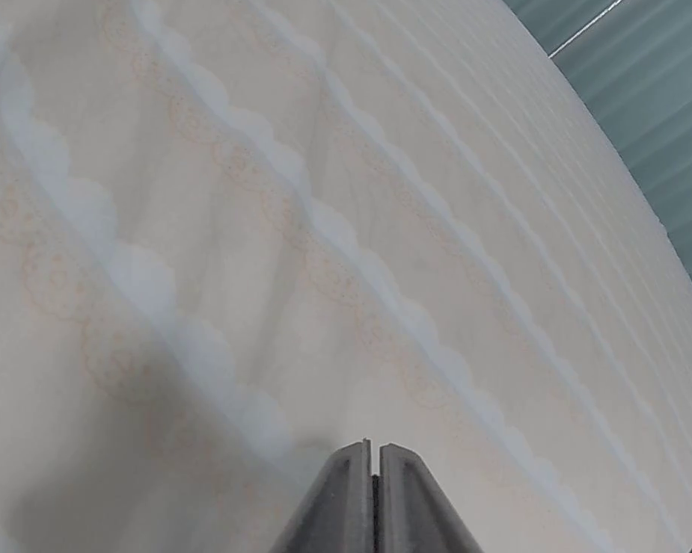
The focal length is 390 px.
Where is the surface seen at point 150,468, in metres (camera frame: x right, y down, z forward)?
(-0.052, 0.051, 0.093)

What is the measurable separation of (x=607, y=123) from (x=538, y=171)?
109.5 centimetres

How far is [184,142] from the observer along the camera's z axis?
0.139 meters

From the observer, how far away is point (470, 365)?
0.181 meters

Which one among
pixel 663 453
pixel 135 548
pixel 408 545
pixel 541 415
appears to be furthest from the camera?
pixel 663 453

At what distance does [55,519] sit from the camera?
0.075 meters

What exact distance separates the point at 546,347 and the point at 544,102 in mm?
491

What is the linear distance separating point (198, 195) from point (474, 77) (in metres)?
0.353

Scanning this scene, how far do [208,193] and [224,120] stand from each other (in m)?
0.040

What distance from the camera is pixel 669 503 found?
0.872ft

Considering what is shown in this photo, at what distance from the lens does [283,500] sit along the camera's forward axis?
109mm

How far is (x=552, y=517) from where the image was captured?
0.172m

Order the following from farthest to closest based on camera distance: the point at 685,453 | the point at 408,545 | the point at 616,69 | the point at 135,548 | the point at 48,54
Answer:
the point at 616,69, the point at 685,453, the point at 48,54, the point at 135,548, the point at 408,545

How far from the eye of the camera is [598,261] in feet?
1.193

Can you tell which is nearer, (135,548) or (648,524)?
(135,548)

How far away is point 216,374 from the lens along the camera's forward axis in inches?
4.46

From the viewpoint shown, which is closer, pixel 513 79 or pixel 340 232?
pixel 340 232

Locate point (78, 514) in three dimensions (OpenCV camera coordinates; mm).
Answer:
(-67, 60, 78)

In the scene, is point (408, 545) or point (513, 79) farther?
point (513, 79)

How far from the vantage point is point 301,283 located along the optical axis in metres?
0.144

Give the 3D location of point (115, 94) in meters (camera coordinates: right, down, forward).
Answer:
(-0.089, -0.068, 0.129)

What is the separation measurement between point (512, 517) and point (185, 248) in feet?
0.593

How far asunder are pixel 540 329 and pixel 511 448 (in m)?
0.090
